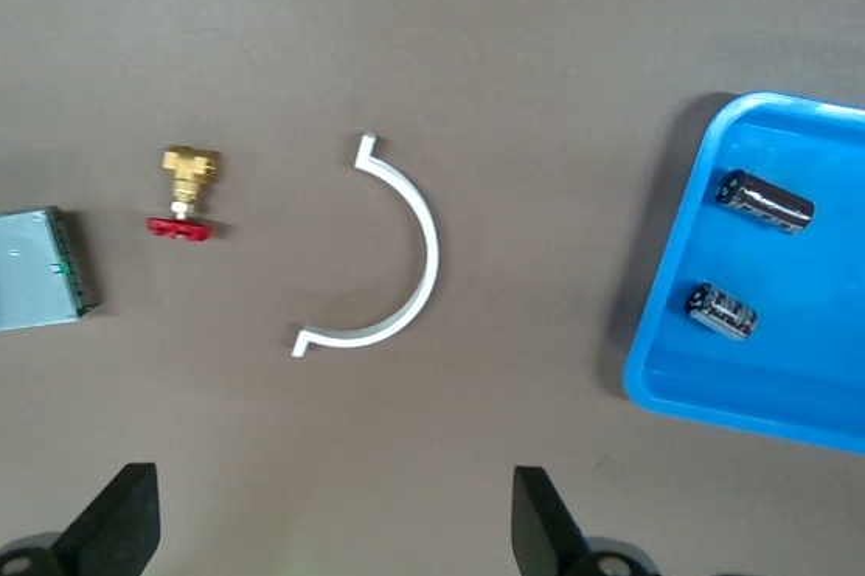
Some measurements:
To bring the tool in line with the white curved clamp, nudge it left.
